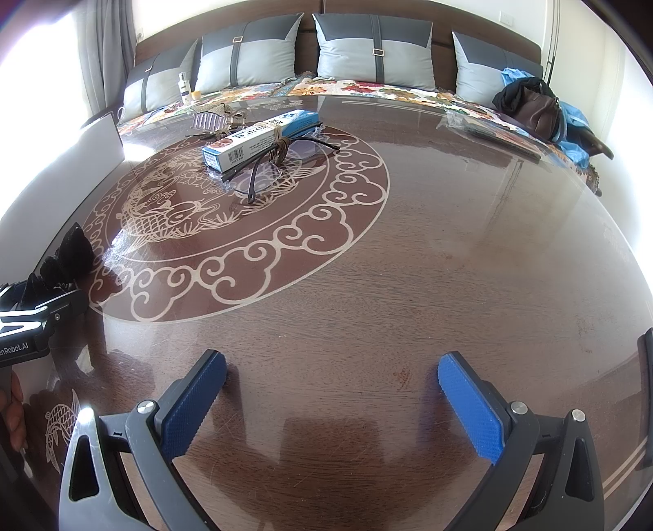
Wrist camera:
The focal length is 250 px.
[INFO] distance camera to the spot at pixel (431, 255): 15.4 centimetres
[INFO] range delta the spot at pixel (190, 97) minus the spot at pixel (367, 441): 70.2 centimetres
[INFO] measured depth of the spot at pixel (477, 386): 7.5 centimetres
